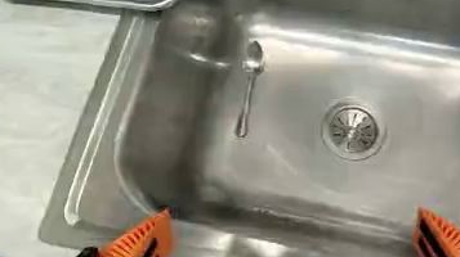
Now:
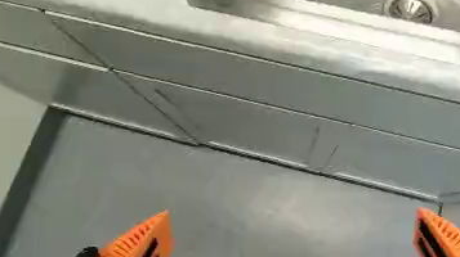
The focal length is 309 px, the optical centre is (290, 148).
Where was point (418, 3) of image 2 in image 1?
[361, 114]
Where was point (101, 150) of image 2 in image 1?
hidden
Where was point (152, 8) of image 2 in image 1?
out of view
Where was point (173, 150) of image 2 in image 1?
hidden
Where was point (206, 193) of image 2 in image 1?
out of view
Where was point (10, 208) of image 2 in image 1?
out of view
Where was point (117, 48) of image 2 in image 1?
out of view
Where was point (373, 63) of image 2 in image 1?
out of view
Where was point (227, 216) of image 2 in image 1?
out of view
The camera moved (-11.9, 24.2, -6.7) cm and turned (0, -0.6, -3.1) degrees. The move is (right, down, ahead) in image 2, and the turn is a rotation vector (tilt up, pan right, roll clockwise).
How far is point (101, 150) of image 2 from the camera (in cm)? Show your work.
In image 1: hidden, so can't triangulate
Estimated depth ≈ 114.9 cm
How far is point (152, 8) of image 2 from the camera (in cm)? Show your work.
In image 1: out of view, so can't triangulate
Estimated depth ≈ 35.8 cm
